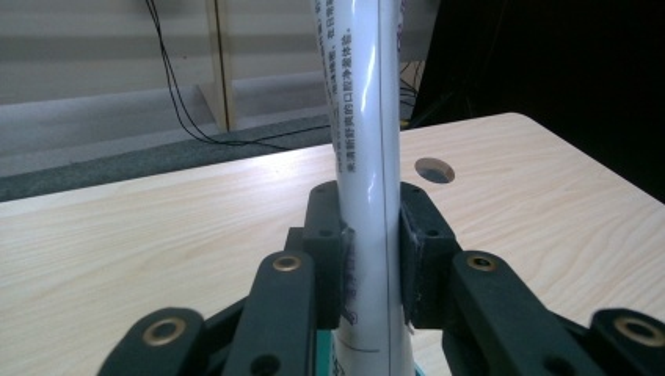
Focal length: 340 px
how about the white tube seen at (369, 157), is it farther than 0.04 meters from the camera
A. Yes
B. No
A
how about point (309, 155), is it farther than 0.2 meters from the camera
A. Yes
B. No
A
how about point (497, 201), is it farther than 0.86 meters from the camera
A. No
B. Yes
A
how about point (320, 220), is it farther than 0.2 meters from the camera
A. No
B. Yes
A
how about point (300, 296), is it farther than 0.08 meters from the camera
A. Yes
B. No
B
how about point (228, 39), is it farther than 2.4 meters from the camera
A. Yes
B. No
B
